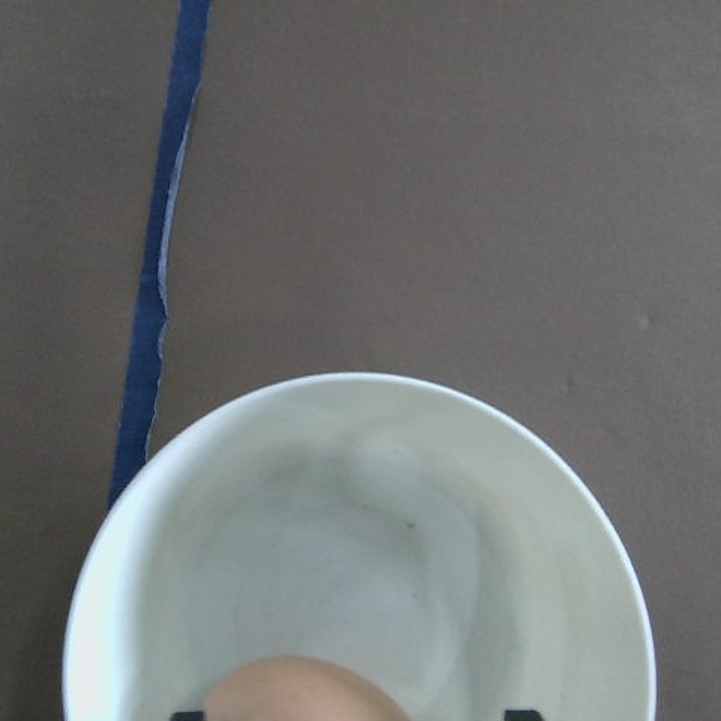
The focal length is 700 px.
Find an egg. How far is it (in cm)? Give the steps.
Pixel: (301, 690)
Opposite edges: (214, 688), (377, 688)
Span in the image = 377 − 214 = 163 px
Actual span ≈ 4.2 cm
Depth = focal length × actual span / span in the image = 700 × 4.2 / 163 = 18.0 cm
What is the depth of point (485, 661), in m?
0.180
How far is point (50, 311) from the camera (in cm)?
20.0
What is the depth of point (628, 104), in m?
0.206
